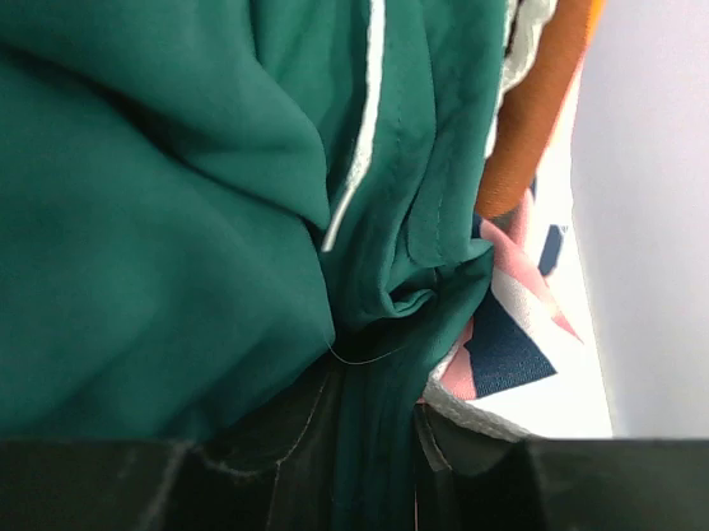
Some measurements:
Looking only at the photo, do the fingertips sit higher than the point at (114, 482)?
Yes.

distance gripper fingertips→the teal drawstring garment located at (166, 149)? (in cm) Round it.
Something like 8 cm.

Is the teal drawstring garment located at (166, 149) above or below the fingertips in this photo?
The teal drawstring garment located at (166, 149) appears above the fingertips in the photo.

